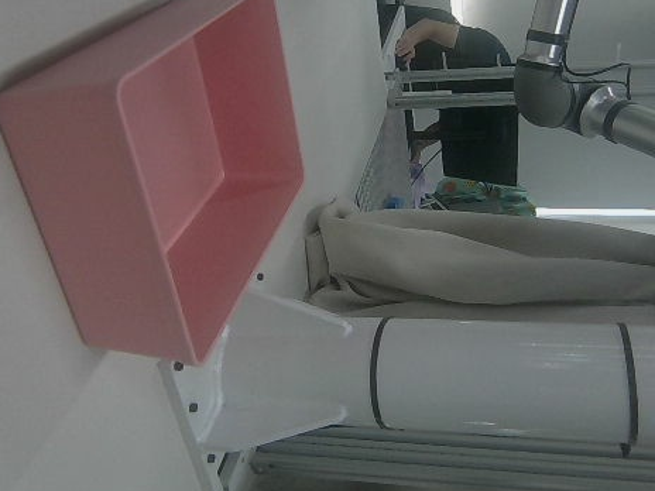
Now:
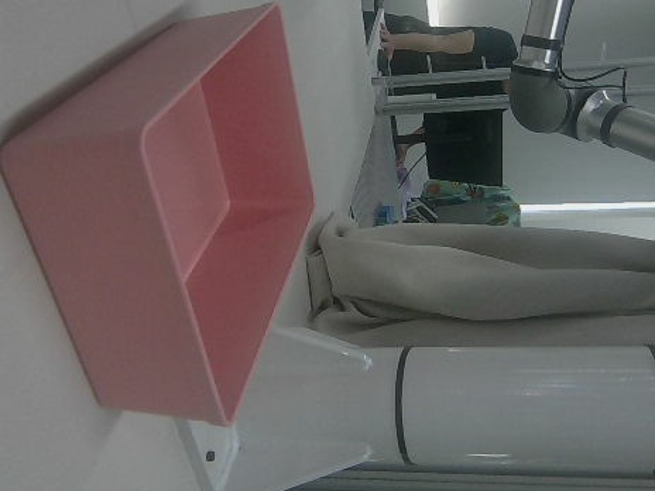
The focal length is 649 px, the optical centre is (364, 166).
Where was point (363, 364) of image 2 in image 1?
[343, 330]
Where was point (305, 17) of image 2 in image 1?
[313, 6]
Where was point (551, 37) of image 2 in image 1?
[556, 32]
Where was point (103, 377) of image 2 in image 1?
[87, 316]
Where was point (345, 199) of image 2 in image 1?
[350, 186]
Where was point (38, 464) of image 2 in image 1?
[21, 388]
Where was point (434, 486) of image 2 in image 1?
[412, 455]
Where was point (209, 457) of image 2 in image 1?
[192, 409]
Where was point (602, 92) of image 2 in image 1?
[606, 88]
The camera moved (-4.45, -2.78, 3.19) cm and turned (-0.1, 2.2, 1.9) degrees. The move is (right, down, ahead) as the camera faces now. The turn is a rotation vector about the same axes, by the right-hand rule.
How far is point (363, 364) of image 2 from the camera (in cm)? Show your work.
Match in image 1: (343, 330)
Lens distortion: small
Without the rotation = (343, 330) rotated by (0.1, -2.2, -1.9) degrees = (323, 330)
Parallax in x = 323 - 363 = -40 px
Pixels from centre = 323 - 364 = -41 px
Depth = (focal length * move right - pixels from centre * move ahead) / parallax = (649 * (-4.45) - (-41) * 3.19) / (-40) = (-2888.05 - (-130.79)) / (-40) = -2757.26 / (-40) = 68.9 cm
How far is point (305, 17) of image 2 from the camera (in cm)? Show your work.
Match in image 1: (313, 6)
Lens distortion: small
Without the rotation = (313, 6) rotated by (0.1, -2.2, -1.9) degrees = (282, 6)
Parallax in x = 282 - 305 = -23 px
Pixels from centre = 282 - 364 = -82 px
Depth = (focal length * move right - pixels from centre * move ahead) / parallax = (649 * (-4.45) - (-82) * 3.19) / (-23) = (-2888.05 - (-261.58)) / (-23) = -2626.47 / (-23) = 114.2 cm
